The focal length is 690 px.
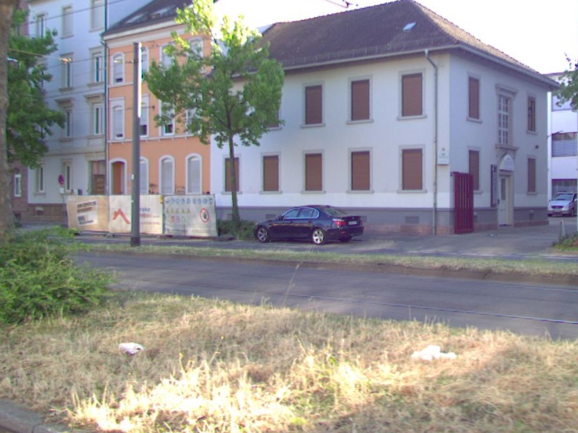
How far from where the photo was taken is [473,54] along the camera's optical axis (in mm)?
28750

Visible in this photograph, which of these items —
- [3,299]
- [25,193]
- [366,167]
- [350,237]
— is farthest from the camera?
[25,193]

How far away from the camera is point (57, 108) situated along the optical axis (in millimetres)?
48105

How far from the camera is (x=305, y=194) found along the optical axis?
34.1 metres

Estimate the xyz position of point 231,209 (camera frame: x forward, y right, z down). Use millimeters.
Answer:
(31312, -2476, -303)

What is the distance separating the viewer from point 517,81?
34357 millimetres

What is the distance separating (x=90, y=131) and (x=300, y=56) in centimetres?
1733

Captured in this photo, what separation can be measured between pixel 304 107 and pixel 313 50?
10.4ft

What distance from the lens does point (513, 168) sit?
33636mm

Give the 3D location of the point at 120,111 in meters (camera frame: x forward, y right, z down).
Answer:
(44.11, -10.24, -6.34)

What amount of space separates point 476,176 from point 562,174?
27528mm

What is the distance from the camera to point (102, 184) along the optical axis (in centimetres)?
4675

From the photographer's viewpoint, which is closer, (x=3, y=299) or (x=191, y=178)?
(x=3, y=299)

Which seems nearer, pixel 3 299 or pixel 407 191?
pixel 3 299

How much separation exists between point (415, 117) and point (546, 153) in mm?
11833

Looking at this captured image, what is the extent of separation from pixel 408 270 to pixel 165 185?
28.6 meters

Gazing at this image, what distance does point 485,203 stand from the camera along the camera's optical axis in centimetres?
3154

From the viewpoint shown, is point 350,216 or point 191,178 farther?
point 191,178

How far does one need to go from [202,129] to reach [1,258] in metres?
25.1

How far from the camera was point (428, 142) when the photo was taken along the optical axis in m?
29.4

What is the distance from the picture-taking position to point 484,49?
1188 inches

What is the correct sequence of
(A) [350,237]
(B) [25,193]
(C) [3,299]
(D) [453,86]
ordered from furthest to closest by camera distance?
(B) [25,193], (D) [453,86], (A) [350,237], (C) [3,299]

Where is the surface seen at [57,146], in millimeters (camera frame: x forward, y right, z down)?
(48339, -15196, -4558)
